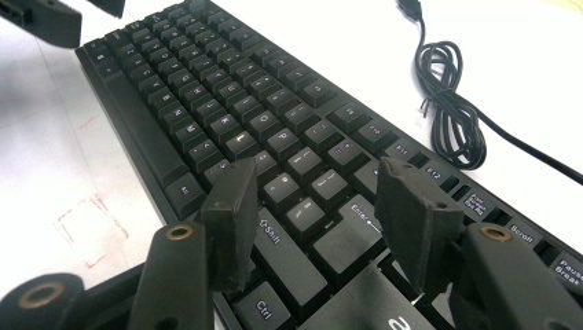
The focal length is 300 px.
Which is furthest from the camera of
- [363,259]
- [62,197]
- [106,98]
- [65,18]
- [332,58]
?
[332,58]

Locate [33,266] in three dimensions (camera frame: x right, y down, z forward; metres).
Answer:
(-0.133, 0.052, 0.154)

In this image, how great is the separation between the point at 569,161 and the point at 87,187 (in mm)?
283

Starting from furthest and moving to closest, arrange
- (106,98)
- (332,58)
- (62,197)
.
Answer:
(332,58), (106,98), (62,197)

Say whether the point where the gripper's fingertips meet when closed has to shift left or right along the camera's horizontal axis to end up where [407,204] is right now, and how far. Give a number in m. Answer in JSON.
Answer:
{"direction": "right", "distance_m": 0.022}

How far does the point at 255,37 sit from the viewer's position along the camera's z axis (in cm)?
23.1

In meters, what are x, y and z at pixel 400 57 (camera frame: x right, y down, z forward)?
(0.087, -0.086, 0.235)

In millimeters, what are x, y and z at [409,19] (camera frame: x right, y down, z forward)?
(107, -132, 268)

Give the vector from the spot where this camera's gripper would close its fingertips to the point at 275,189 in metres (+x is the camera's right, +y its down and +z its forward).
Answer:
(-0.016, 0.003, 0.033)

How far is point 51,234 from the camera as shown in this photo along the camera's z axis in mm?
164

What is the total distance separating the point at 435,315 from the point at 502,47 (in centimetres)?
22.6

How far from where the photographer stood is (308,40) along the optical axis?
25.8cm

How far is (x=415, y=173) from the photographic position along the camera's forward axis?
86 millimetres

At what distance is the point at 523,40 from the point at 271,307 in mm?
279

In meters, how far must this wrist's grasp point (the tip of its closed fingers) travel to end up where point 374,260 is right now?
0.043

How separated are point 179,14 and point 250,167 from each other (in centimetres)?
23.5

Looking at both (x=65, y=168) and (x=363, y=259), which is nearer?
(x=363, y=259)

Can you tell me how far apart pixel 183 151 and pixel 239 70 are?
7.2 cm

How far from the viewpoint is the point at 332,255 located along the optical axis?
124mm

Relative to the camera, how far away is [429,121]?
0.192 m

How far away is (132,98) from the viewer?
0.667 feet

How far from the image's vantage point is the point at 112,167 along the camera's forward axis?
0.190 meters

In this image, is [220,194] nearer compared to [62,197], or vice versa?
[220,194]

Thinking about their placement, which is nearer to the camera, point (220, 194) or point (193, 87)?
point (220, 194)

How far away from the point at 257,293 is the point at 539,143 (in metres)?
0.183

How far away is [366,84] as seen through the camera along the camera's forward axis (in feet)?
0.717

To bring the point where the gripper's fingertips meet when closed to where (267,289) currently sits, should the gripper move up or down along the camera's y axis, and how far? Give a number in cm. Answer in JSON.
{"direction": "down", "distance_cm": 4.1}
